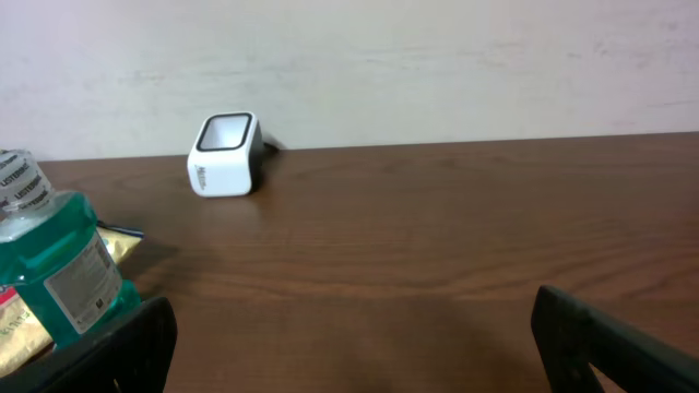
Operator check: the bottle left or right of TCP?
=> left
Are my finger tips less than 15 centimeters off from the white label at pixel 83,287? Yes or no?
=> No
What's the approach distance from the fingertips to the bottle in cm? Leave out the unit.
=> 12.7
